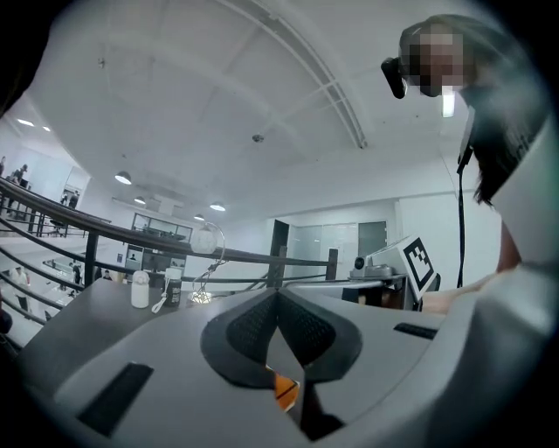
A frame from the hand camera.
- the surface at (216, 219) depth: 5.66m
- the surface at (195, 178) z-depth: 3.90m
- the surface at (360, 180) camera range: 2.15m
